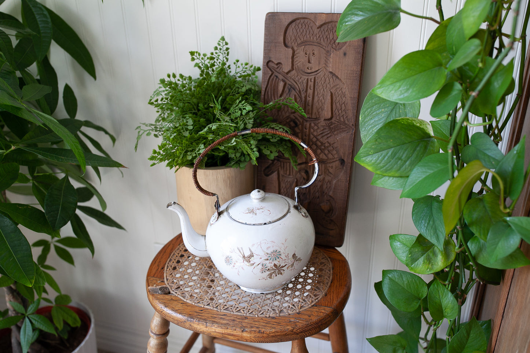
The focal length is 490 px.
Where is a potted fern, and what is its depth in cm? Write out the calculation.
Position in the image: (209, 124)
Endpoints: (203, 230), (222, 36)
Size in the image = √((222 − 203)² + (230 − 36)²) = 195 px
True size ≈ 35.0 cm
Distance = focal length × true size ÷ size in the image = 490 × 35.0 ÷ 195 = 87.9 cm
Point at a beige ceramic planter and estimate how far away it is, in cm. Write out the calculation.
Position in the image: (212, 184)
Endpoints: (180, 204), (253, 170)
Size in the image = √((253 − 180)² + (204 − 170)²) = 81 px
True size ≈ 14.8 cm
Distance = focal length × true size ÷ size in the image = 490 × 14.8 ÷ 81 = 89.5 cm
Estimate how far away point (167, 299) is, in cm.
82.2
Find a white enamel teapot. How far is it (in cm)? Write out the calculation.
Position in the image: (254, 232)
Endpoints: (203, 151), (286, 283)
Size in the image = √((286 − 203)² + (283 − 151)²) = 156 px
True size ≈ 25.0 cm
Distance = focal length × true size ÷ size in the image = 490 × 25.0 ÷ 156 = 78.5 cm
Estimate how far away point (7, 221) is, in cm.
79.8
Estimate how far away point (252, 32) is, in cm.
94.8
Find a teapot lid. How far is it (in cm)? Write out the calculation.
Position in the image: (258, 208)
Endpoints: (226, 210), (290, 205)
Size in the image = √((290 − 226)² + (210 − 205)²) = 64 px
True size ≈ 10.4 cm
Distance = focal length × true size ÷ size in the image = 490 × 10.4 ÷ 64 = 79.6 cm
